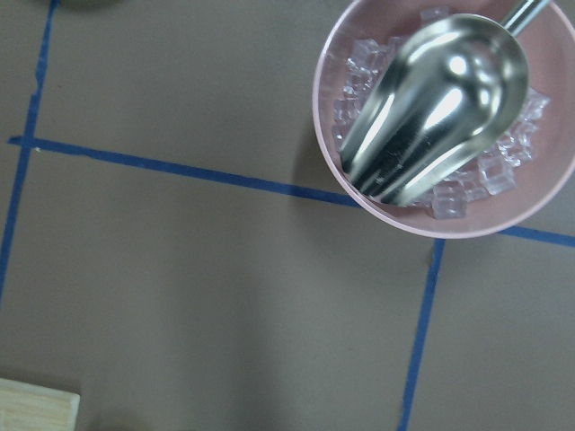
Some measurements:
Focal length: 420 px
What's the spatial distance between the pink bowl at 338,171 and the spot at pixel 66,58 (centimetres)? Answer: around 28.7 cm
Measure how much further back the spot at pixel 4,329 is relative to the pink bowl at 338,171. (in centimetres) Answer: around 8.9 cm
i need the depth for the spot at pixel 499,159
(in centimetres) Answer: around 33.8 cm
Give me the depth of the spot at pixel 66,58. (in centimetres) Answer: around 39.4 cm
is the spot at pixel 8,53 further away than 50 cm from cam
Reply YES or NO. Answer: NO
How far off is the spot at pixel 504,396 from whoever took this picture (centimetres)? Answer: around 39.3 cm
